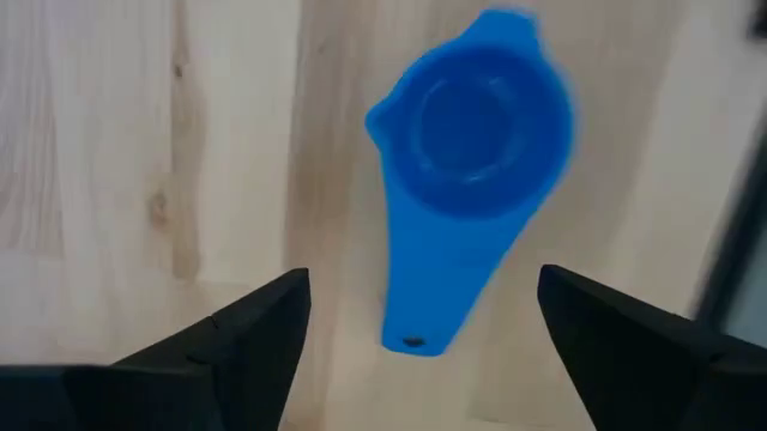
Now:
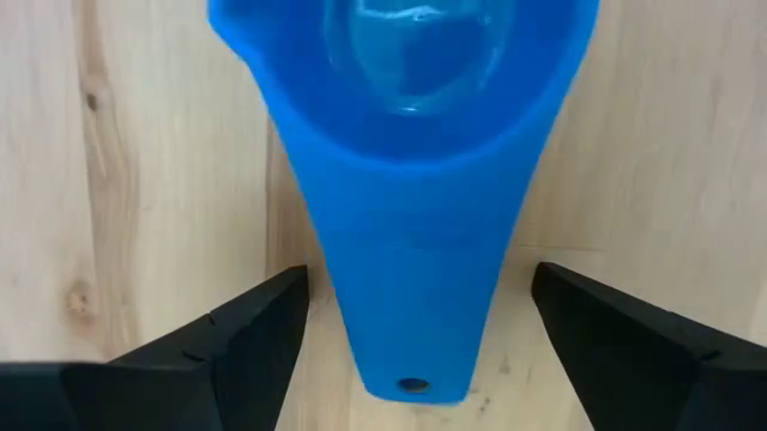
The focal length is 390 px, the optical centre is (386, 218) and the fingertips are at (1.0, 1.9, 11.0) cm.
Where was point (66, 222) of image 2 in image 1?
[154, 153]
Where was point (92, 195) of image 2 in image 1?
[173, 137]
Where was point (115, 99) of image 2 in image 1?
[193, 74]
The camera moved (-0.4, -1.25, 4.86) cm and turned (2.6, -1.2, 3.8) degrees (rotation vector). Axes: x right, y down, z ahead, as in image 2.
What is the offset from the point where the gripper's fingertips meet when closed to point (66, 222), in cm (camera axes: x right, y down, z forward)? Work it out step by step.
In image 1: (154, 153)
Lens distortion: small
Corrected for the turn = (154, 153) rotated by (-2.6, 1.2, -3.8) degrees = (163, 187)
Shift in x = 163 - 66 = 97 px
Pixels from centre = 163 - 386 = -223 px
Depth = (focal length × move right - pixels from centre × move ahead) / shift = (390 × (-0.4) - (-223) × 4.86) / 97 = (-156 - (-1083.78)) / 97 = 927.78 / 97 = 9.6 cm
Right of the camera ≈ -8.1 cm
Down from the camera ≈ 0.1 cm
From the fingertips = (right, down, depth) - fingertips = (-8.1, 0.1, 9.6) - (1.0, 1.9, 11.0) = (-9.1, -1.8, -1.4) cm
Between the fingers? no
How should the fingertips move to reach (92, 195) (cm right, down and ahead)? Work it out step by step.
In image 1: (173, 137)
Lens distortion: small
Corrected for the turn = (173, 137) rotated by (-2.6, 1.2, -3.8) degrees = (181, 170)
Shift in x = 181 - 92 = 89 px
Pixels from centre = 181 - 386 = -205 px
Depth = (focal length × move right - pixels from centre × move ahead) / shift = (390 × (-0.4) - (-205) × 4.86) / 89 = (-156 - (-996.3)) / 89 = 840.3 / 89 = 9.4 cm
Right of the camera = (x - centre x) × depth / focal length = (92 - 386) × 9.4 / 390 = -7.1 cm
Down from the camera = (y - centre y) × depth / focal length = (195 - 218) × 9.4 / 390 = -0.6 cm
From the fingertips = (right, down, depth) - fingertips = (-7.1, -0.6, 9.4) - (1.0, 1.9, 11.0) = (-8.1, -2.5, -1.6) cm
Between the fingers? no
